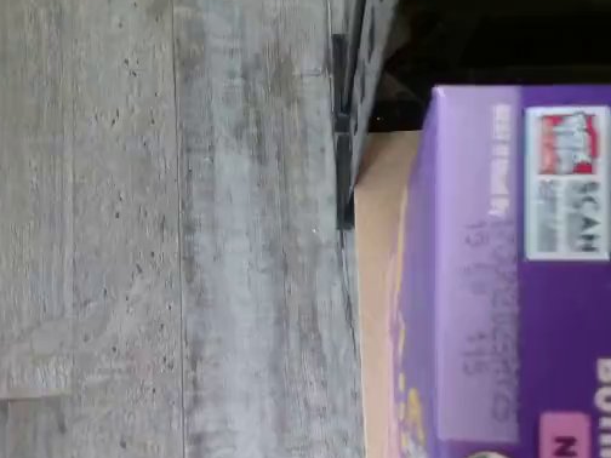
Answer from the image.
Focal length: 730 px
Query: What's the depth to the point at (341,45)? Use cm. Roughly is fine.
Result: 39
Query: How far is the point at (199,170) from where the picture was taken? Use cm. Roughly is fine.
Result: 40
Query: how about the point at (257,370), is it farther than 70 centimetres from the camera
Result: no
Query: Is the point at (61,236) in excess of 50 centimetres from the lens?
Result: no
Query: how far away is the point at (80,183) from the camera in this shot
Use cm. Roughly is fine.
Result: 40
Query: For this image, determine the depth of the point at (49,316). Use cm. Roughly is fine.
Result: 39
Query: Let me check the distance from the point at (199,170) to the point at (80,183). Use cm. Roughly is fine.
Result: 6
